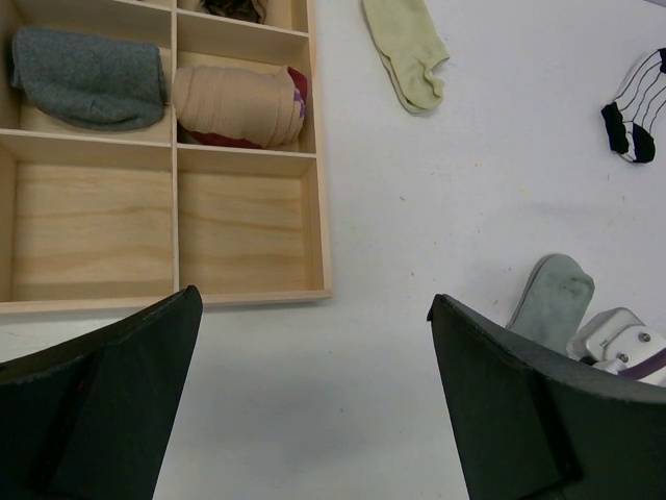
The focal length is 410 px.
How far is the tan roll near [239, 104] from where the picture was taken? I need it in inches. Estimated at 11.9 inches.
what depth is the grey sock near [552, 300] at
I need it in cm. The camera is 44.9 centimeters from the grey sock near [552, 300].
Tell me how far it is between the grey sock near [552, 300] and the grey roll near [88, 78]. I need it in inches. Straight line: 19.0 inches.
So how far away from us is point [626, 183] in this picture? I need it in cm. Roughly 53.7 centimeters from the viewpoint.
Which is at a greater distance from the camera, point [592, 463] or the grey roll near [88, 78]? The grey roll near [88, 78] is further.
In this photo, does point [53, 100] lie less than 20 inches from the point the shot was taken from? yes
